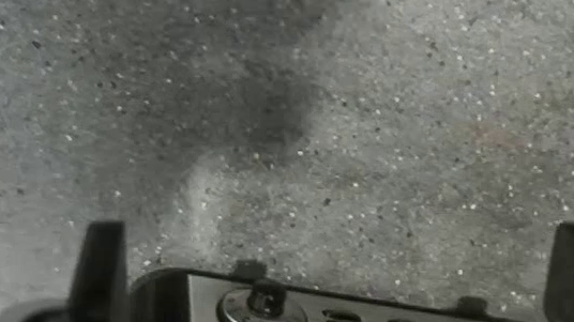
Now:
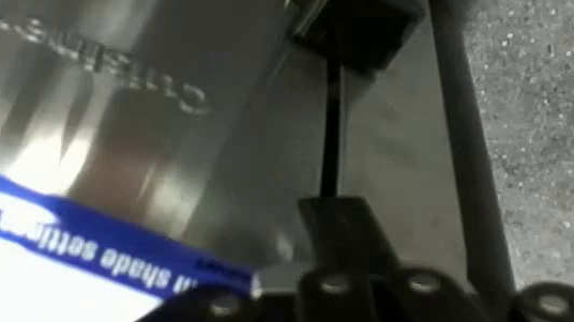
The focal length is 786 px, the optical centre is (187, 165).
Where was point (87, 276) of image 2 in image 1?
out of view
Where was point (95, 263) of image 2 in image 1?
out of view
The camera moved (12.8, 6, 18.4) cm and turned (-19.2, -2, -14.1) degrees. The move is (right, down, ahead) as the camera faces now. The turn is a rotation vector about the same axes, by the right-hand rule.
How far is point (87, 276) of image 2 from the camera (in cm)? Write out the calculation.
In image 1: out of view, so can't triangulate
Depth ≈ 18.9 cm
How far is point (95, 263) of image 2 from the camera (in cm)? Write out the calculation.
In image 1: out of view, so can't triangulate
Depth ≈ 18.7 cm
